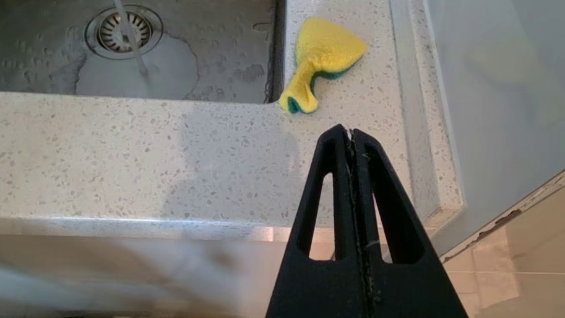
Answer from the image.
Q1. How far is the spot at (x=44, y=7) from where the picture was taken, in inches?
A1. 26

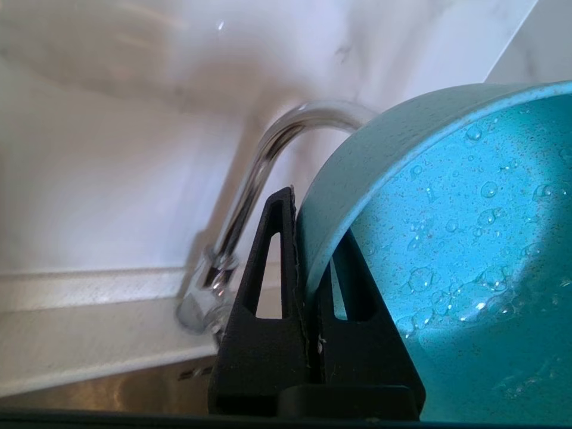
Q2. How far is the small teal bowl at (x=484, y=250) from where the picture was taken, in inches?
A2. 6

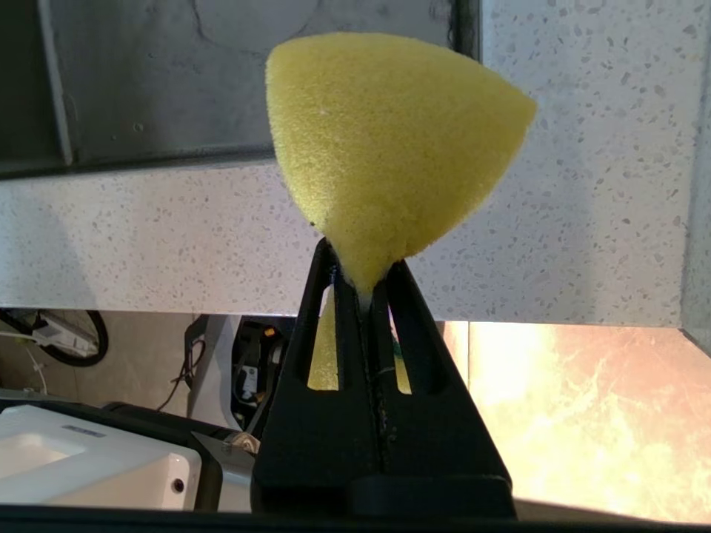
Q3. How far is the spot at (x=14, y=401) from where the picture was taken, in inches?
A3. 17

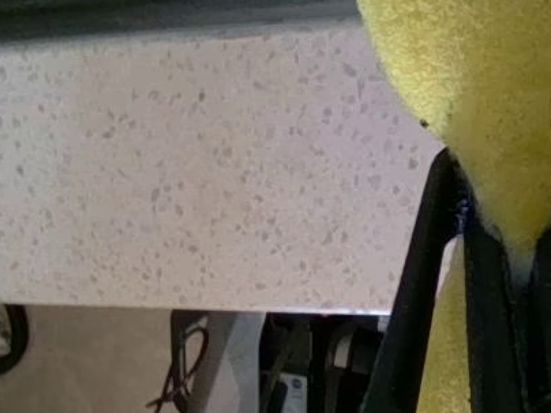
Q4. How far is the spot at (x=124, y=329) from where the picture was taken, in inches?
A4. 58

